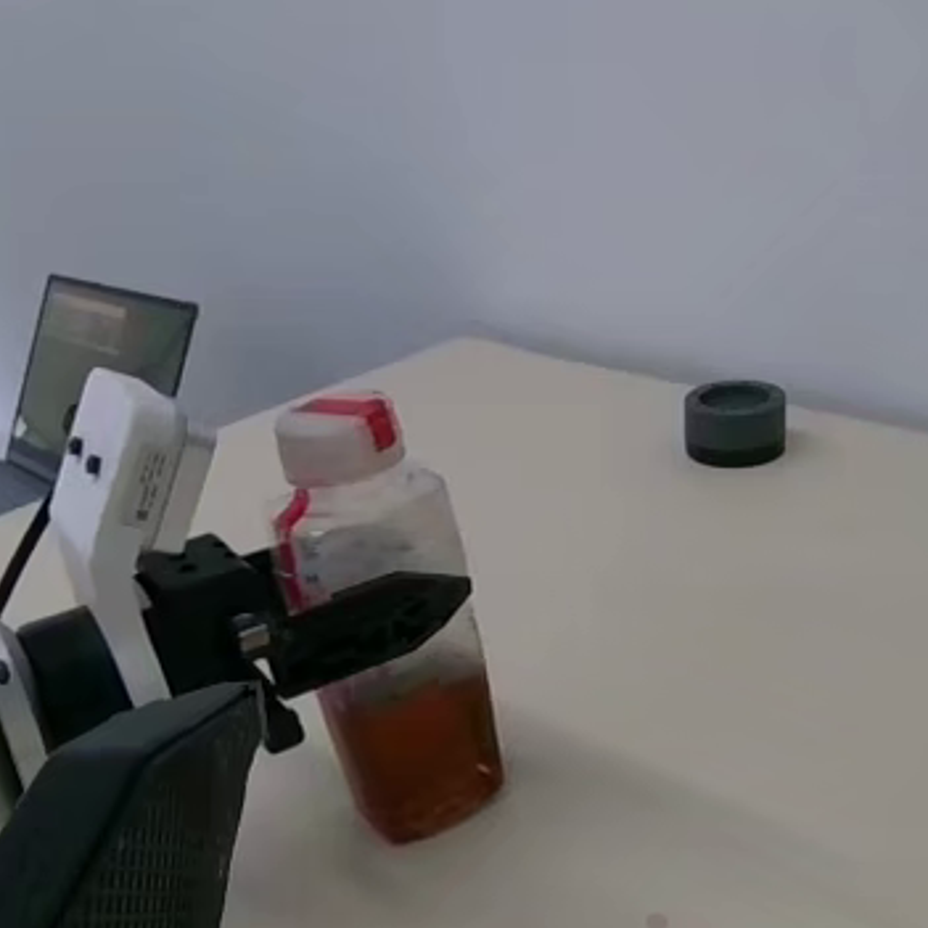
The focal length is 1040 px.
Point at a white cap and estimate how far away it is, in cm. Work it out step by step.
Pixel: (331, 437)
Endpoints: (279, 451), (398, 427)
Apparent size = sqrt((398 - 279)^2 + (451 - 427)^2) = 121 px
True size ≈ 3.7 cm
Distance = focal length * true size / apparent size = 1040 * 3.7 / 121 = 31.8 cm
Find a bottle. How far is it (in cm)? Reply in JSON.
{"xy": [368, 511], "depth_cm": 31.9}
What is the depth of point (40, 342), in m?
0.964
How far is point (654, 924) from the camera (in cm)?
33.7
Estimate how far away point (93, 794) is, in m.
0.072
